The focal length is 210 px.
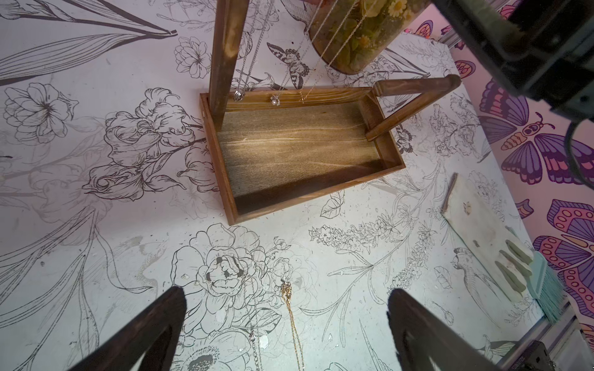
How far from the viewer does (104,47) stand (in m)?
0.241

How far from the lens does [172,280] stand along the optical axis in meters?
0.215

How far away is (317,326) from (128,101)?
347 mm

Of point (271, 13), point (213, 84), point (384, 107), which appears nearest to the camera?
point (213, 84)

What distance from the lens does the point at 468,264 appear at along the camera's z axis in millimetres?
428

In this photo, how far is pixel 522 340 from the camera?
437mm

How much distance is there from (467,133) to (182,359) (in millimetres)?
742

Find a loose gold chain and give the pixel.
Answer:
(291,316)

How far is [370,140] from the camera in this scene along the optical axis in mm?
392

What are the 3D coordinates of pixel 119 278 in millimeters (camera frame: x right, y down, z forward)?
(-173, 85, 196)

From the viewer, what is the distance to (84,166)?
0.205 metres

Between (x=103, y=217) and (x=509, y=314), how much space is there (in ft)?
2.289

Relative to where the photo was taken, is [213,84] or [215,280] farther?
[215,280]

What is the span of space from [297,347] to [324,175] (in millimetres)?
215

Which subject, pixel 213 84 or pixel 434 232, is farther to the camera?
pixel 434 232

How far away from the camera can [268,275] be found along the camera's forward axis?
0.848 feet

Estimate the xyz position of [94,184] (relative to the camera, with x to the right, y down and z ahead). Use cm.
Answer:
(-20.9, -0.1, 20.5)

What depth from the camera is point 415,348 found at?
0.087 meters
